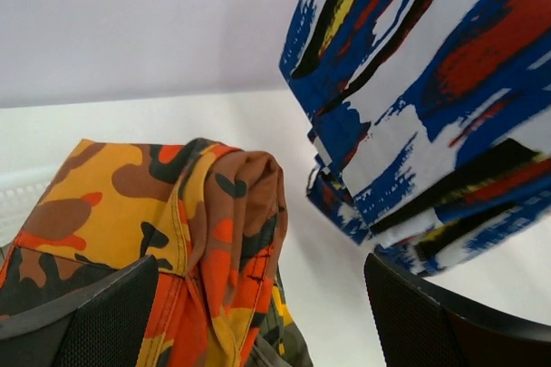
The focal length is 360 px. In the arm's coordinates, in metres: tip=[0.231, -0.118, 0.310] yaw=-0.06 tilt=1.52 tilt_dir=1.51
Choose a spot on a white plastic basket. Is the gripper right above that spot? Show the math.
White plastic basket: at (4, 198)
Going straight down, the gripper lands at: (242, 348)
Error right in the picture ≈ -0.278 m
Error up in the picture ≈ 0.190 m
Picture right, in the arm's axes = (cos(yaw), sin(yaw)) = (cos(-0.06), sin(-0.06)) = (0.998, -0.060)
Picture up, in the arm's axes = (-sin(yaw), cos(yaw)) = (0.060, 0.998)
Move = error right · picture right + error up · picture up = -0.278 · (0.998, -0.060) + 0.190 · (0.060, 0.998) = (-0.266, 0.206) m
New position = tip + move = (0.231, -0.118) + (-0.266, 0.206) = (-0.035, 0.088) m
Distance to move = √((-0.266)² + 0.206²) = 0.336 m
Lined up (within 0.02 m)? 0.336 ≥ 0.02, so no
